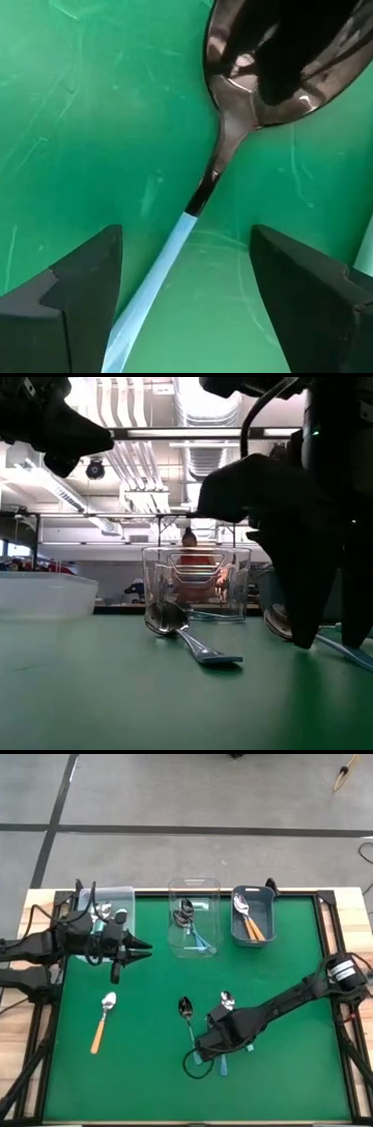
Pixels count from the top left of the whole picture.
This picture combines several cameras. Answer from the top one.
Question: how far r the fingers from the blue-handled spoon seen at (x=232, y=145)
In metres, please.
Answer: Distance is 0.034 m.

